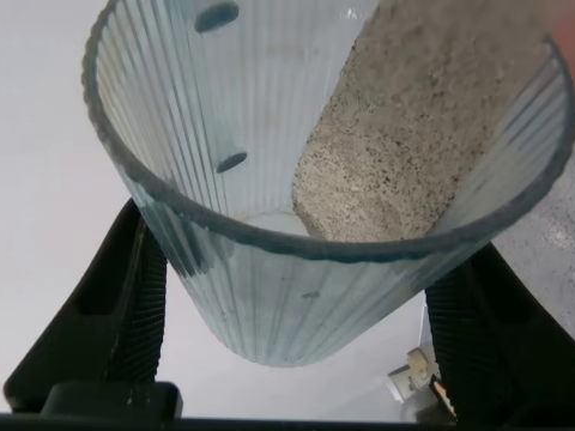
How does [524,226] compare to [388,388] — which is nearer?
[524,226]

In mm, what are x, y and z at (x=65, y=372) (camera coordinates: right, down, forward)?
(-39, 28, 65)

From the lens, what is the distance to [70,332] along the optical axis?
0.071m

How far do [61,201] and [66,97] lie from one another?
12.7cm

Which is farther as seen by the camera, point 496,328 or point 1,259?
point 1,259

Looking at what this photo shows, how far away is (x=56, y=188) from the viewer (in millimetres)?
387

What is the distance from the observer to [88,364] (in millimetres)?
66

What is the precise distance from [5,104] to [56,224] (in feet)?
0.491

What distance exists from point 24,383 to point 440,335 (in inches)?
3.71

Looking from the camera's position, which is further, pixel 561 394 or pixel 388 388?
pixel 388 388

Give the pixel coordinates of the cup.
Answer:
(277,287)

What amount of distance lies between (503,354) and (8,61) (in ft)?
1.233

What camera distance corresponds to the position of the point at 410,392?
1.265 meters

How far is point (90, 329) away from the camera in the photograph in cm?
7.1

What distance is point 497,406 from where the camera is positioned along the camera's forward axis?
7.7cm

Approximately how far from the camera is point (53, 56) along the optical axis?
0.301 metres

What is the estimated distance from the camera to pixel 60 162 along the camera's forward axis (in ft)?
1.206

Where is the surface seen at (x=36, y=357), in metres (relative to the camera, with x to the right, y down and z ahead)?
(-0.046, 0.026, 0.067)
